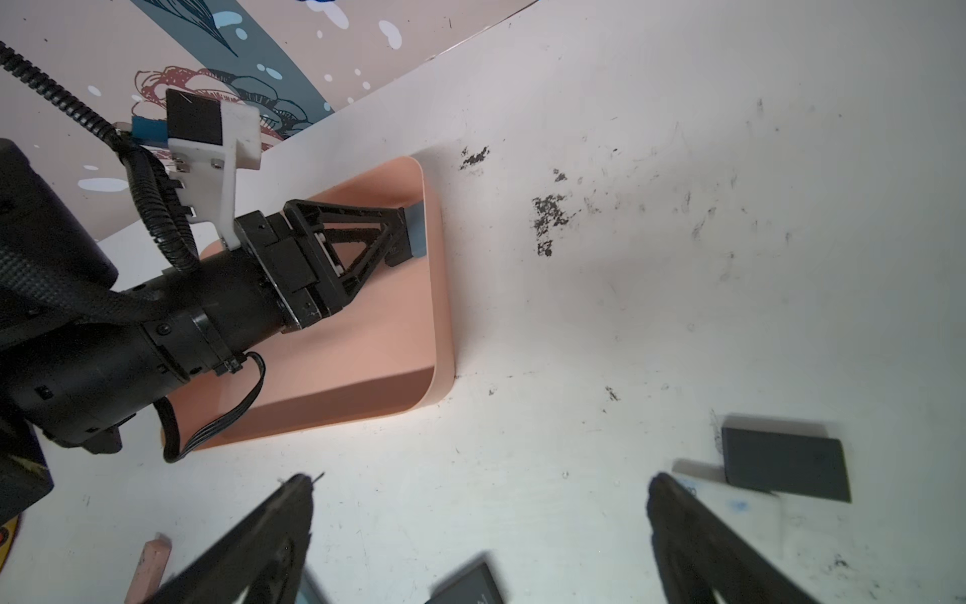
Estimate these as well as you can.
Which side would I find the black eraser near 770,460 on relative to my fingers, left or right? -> Easy: right.
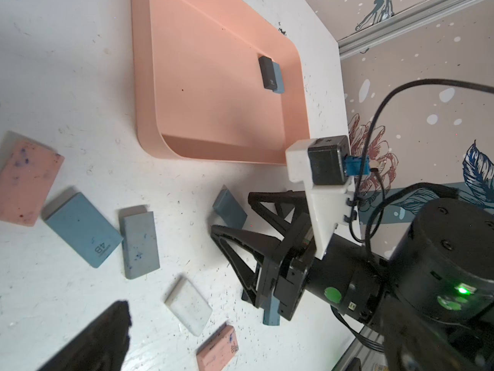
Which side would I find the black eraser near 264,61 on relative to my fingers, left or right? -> Easy: right.
